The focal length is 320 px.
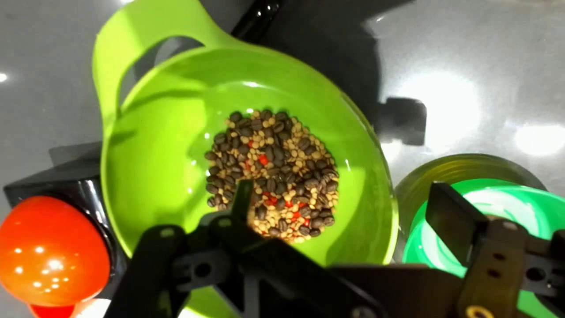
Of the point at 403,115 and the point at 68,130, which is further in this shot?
the point at 68,130

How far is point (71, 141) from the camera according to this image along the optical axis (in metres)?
0.323

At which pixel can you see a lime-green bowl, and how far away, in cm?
[149,168], 23.4 cm

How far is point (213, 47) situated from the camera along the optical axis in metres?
0.174

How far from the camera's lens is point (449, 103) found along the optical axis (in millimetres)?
234

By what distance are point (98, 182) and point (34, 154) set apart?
16.5 cm

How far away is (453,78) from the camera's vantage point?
0.749 feet

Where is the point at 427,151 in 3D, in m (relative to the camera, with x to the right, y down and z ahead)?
(0.110, -0.006, 0.248)

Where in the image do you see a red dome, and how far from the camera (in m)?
(53, 252), 0.220 m

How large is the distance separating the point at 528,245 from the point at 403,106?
0.147m

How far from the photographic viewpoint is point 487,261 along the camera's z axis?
90mm

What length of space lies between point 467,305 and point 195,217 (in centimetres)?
22.8

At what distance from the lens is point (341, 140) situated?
237 millimetres

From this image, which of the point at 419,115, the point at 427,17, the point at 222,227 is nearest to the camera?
the point at 222,227

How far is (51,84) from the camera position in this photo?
1.008 feet

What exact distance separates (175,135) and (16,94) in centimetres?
20.2

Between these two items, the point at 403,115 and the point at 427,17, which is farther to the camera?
the point at 403,115

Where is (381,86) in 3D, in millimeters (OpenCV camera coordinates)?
(73, -54, 241)

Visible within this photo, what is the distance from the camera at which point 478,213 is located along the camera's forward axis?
127 mm
